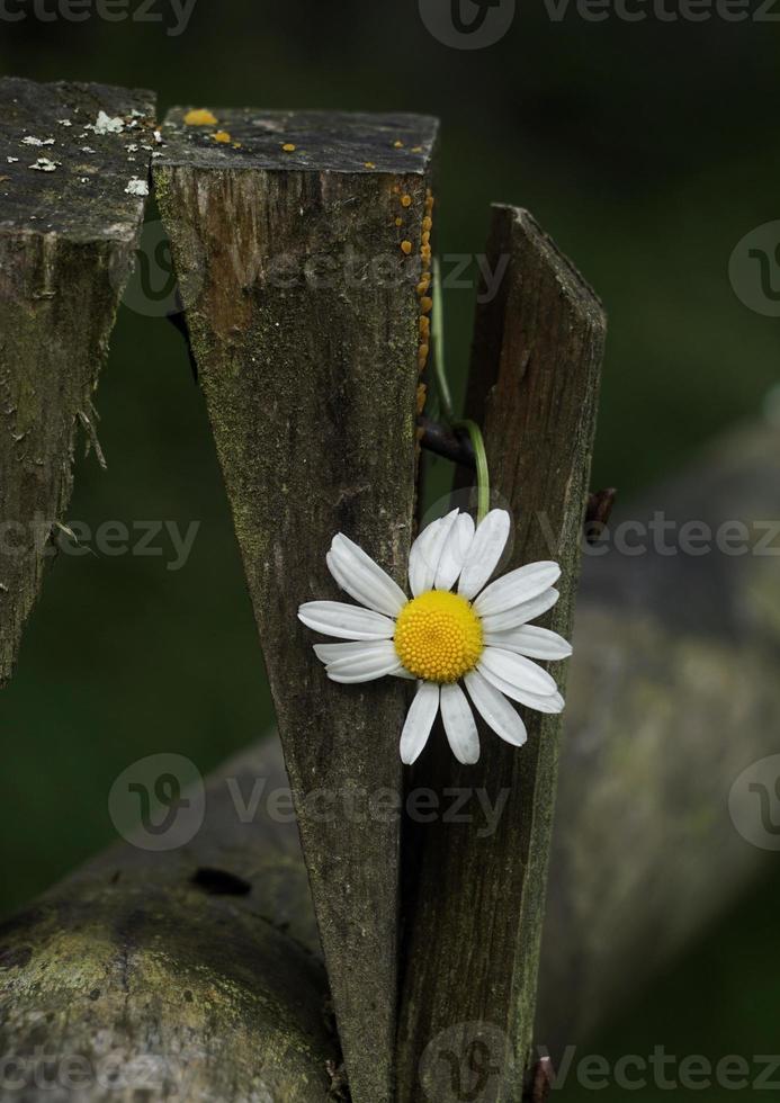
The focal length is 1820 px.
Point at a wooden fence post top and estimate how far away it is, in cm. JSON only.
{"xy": [299, 141], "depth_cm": 31.6}
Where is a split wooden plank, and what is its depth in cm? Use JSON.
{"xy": [507, 862], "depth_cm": 30.6}
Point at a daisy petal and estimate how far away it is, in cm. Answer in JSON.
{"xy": [346, 620], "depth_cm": 28.7}
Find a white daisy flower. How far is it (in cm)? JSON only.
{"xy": [447, 631], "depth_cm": 28.5}
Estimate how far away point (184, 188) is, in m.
0.282
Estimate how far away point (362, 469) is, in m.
0.291
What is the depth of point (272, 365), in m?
0.286
